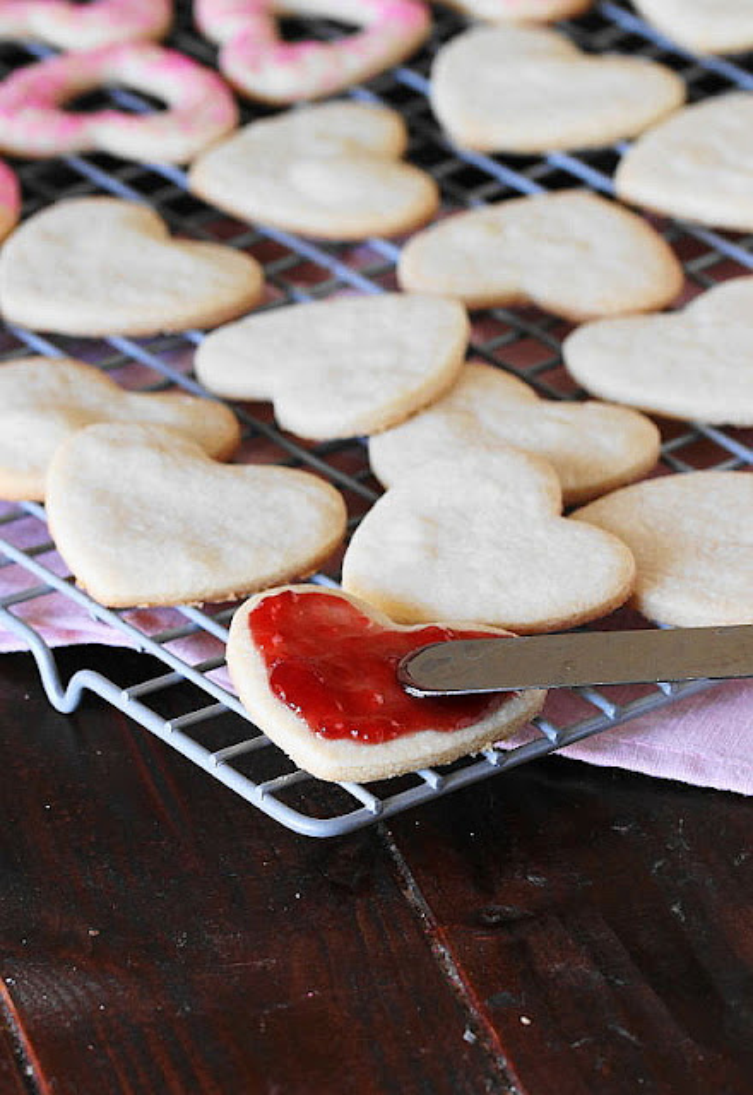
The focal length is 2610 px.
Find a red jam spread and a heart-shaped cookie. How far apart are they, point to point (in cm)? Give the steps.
Red jam spread: at (351, 669), depth ~ 53.8 cm
Heart-shaped cookie: at (355, 688), depth ~ 53.4 cm
Gap across the image ~ 0.4 cm
Depth gap = 53.8 - 53.4 = 0.4 cm
Distance = sqrt(gap across the image**2 + depth gap**2) = sqrt(0.4**2 + 0.4**2) = 0.6 cm
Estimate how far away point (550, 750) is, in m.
0.545
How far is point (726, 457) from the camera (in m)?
0.657
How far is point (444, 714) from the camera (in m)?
0.533
